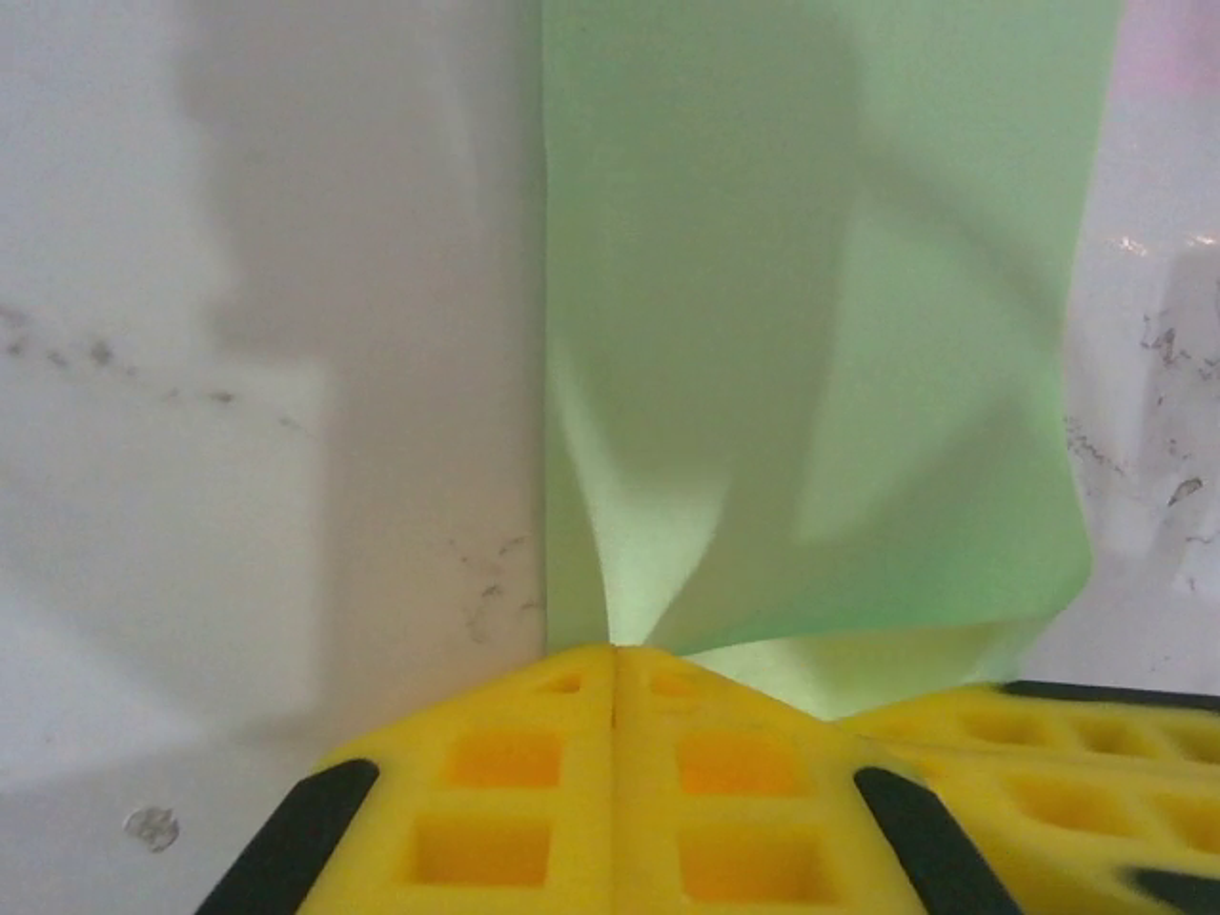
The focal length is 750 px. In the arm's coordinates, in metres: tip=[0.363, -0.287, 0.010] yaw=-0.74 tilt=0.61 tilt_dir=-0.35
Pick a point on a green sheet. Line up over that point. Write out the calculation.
Green sheet: pixel (814, 201)
Where the gripper would land: (615, 686)
Offset right in the picture ~ 0.027 m
Offset up in the picture ~ 0.060 m
Picture right, in the arm's axes = (cos(yaw), sin(yaw)) = (cos(-0.74), sin(-0.74)) = (0.738, -0.674)
Picture up, in the arm's axes = (-sin(yaw), cos(yaw)) = (0.674, 0.738)
Move = offset right * picture right + offset up * picture up = 0.027 * (0.738, -0.674) + 0.060 * (0.674, 0.738) = (0.060, 0.026) m
Goal = tip + move = (0.363, -0.287) + (0.060, 0.026) = (0.423, -0.261) m
Distance to move = sqrt(0.060**2 + 0.026**2) = 0.065 m
Already lined up (within 0.02 m)? 0.065 >= 0.02, so no
